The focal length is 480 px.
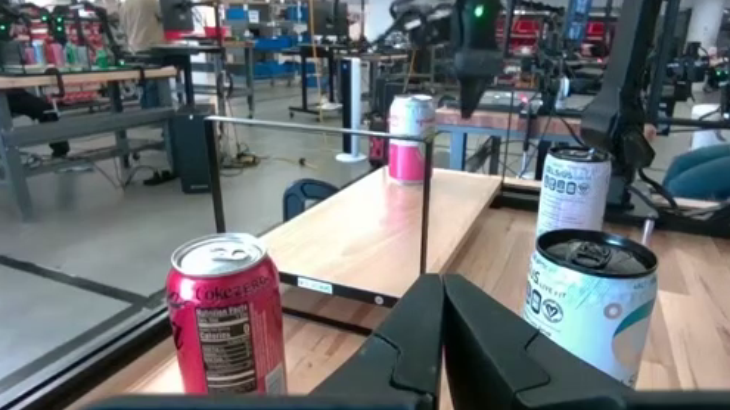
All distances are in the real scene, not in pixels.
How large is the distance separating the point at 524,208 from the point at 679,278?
10.16 inches

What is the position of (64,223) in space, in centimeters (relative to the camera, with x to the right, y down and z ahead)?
(-181.2, 11.3, 300.5)

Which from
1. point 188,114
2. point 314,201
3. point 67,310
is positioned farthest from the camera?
point 188,114

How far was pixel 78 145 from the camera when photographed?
12.959ft

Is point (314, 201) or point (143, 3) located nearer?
point (314, 201)

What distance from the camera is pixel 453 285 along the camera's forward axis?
3.79 inches

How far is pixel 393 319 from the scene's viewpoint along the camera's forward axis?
0.08 metres

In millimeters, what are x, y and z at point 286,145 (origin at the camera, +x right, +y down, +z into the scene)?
(-706, -545, 4460)

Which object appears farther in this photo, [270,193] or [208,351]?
[270,193]

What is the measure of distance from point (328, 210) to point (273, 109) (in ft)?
13.42

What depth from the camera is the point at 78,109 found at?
11.720ft

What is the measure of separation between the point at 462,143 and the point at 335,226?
139.3cm

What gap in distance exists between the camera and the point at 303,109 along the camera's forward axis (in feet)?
14.12

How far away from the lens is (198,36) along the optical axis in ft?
14.07

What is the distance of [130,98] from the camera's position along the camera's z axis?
151.37 inches

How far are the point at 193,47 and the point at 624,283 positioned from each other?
4.01 meters

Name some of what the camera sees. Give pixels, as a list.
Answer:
- pink-and-silver can [409, 136]

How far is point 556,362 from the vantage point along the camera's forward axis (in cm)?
6.3
